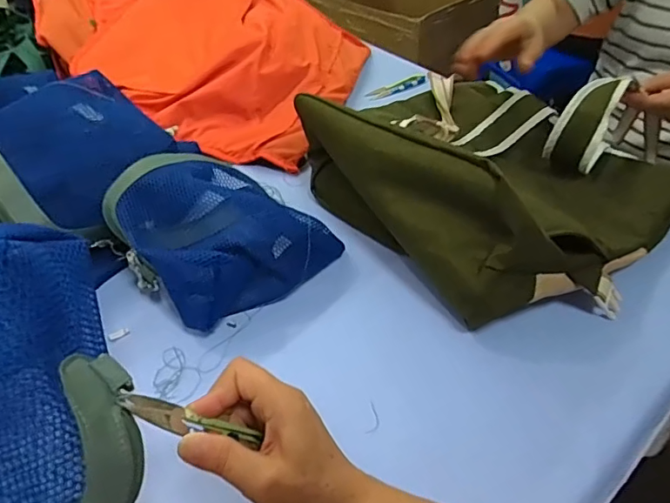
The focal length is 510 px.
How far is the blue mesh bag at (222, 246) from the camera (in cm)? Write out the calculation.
Edge pixels: (170, 162), (277, 301)
True size: about 17.8 cm
Size in pixels = sqrt((277 - 170)^2 + (301 - 162)^2) = 175 px
Depth = focal length * true size / size in pixels = 510 * 17.8 / 175 = 51.9 cm
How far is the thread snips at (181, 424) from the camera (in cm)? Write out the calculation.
Edge pixels: (117, 402), (261, 445)
True size: about 8.7 cm
Size in pixels = sqrt((261 - 117)^2 + (445 - 402)^2) = 150 px
Depth = focal length * true size / size in pixels = 510 * 8.7 / 150 = 29.6 cm
